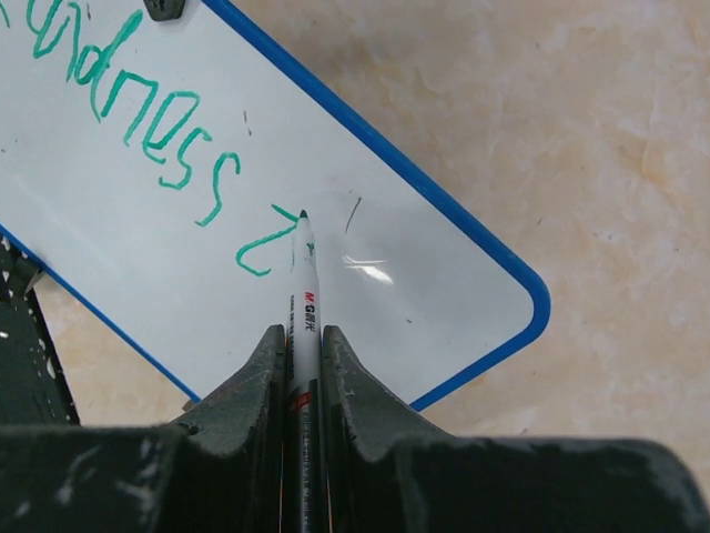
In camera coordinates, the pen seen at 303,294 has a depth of 14.2 centimeters.
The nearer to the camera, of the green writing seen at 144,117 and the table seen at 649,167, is the green writing.
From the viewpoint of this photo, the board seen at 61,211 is 26.3 centimeters away.
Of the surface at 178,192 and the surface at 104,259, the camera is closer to the surface at 178,192.
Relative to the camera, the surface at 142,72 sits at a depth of 20.2 centimeters.
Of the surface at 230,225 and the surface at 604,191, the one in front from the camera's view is the surface at 230,225.
